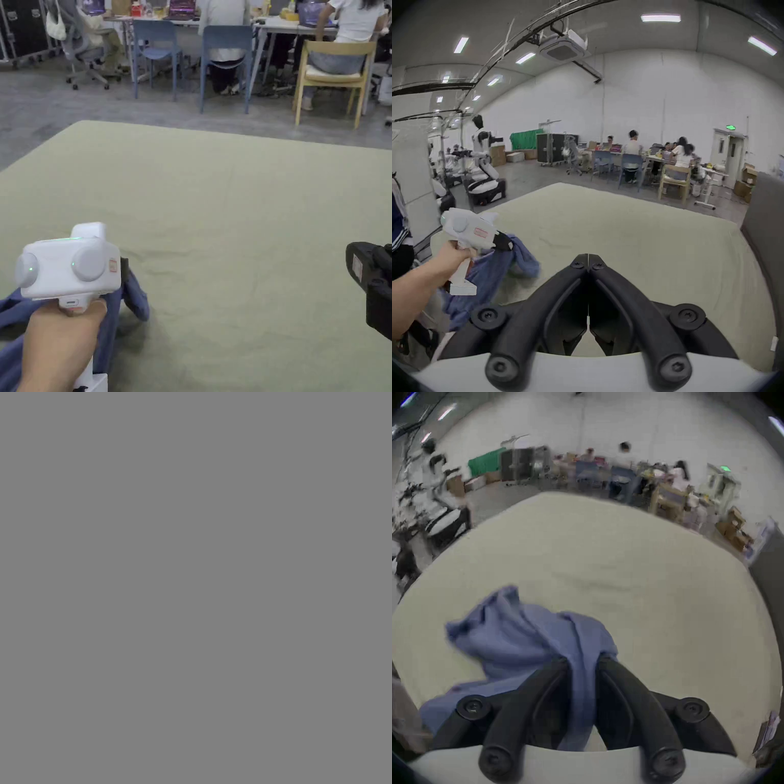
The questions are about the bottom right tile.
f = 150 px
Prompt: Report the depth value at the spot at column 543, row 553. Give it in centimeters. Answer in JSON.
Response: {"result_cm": 49.9}

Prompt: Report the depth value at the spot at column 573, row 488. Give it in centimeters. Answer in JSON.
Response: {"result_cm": 319.2}

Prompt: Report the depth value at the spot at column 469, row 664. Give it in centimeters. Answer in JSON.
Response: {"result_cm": 21.6}

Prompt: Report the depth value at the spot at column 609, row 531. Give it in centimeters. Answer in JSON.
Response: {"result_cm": 67.8}

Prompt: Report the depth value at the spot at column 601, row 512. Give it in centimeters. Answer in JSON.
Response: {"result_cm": 86.6}

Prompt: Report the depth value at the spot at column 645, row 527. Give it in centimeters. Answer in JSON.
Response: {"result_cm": 80.1}

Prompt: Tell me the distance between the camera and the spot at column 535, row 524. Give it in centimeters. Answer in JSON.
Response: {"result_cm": 64.9}

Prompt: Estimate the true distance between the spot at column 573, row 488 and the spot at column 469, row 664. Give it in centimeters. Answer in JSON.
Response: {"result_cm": 404.9}

